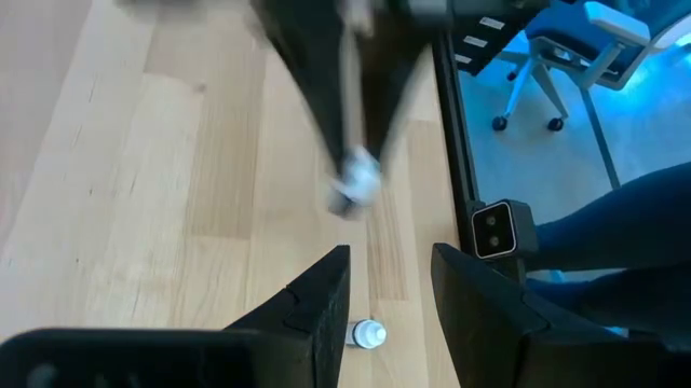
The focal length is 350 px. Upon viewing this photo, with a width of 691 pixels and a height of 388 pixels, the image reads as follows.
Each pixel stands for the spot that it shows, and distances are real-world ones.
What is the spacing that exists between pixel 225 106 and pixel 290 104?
57 millimetres

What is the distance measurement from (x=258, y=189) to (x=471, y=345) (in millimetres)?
226

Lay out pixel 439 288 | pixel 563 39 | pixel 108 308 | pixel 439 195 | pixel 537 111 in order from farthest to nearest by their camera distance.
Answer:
1. pixel 537 111
2. pixel 563 39
3. pixel 439 195
4. pixel 108 308
5. pixel 439 288

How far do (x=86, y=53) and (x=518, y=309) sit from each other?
336 millimetres

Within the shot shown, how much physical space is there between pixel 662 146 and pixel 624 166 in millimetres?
504

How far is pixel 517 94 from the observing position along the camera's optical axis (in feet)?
5.518

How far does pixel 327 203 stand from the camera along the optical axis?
0.959ft

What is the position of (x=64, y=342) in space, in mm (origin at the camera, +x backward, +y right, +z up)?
(-35, -29, -15)

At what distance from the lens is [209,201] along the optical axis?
0.851 feet

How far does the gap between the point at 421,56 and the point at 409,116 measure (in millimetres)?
211

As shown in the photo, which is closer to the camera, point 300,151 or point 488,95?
point 300,151

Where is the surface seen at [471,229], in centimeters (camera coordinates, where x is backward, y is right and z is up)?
(-32.0, 11.2, -2.9)

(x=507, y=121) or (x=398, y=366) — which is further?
(x=507, y=121)

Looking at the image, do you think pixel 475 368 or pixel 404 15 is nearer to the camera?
pixel 475 368

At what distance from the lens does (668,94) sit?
2489 mm

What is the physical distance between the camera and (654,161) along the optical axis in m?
2.092

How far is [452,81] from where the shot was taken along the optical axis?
0.401 m

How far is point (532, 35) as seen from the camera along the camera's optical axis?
4.722 feet

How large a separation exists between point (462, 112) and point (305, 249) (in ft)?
0.785

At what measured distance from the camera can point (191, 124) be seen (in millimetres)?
276

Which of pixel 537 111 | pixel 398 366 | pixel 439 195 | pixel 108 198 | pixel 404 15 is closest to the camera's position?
pixel 404 15

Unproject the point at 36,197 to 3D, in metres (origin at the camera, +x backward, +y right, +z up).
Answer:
(-0.221, -0.200, 0.000)

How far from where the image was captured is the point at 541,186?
1.657 meters
